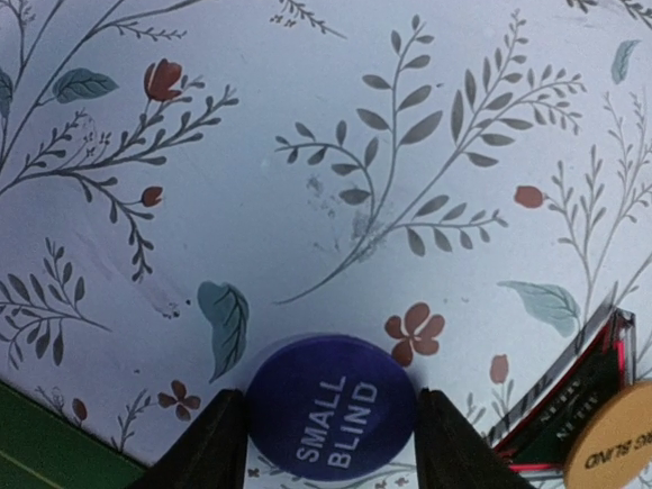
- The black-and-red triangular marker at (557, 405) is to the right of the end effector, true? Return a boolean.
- True
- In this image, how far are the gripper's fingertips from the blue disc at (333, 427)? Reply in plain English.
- The blue disc at (333, 427) sits 6mm from the gripper's fingertips.
